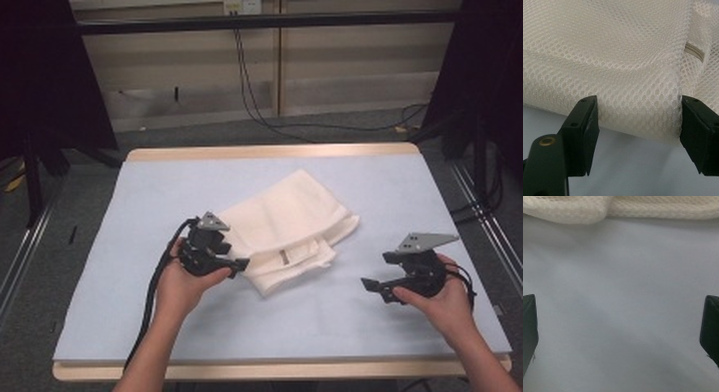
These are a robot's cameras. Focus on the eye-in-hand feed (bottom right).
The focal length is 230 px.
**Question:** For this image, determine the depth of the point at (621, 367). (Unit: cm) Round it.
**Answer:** 13

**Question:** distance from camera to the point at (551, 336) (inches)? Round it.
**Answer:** 5

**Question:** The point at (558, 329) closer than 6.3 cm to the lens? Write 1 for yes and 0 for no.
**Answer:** 0

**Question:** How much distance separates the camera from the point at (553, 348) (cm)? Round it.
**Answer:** 13

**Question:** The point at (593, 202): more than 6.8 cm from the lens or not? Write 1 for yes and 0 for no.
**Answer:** 1

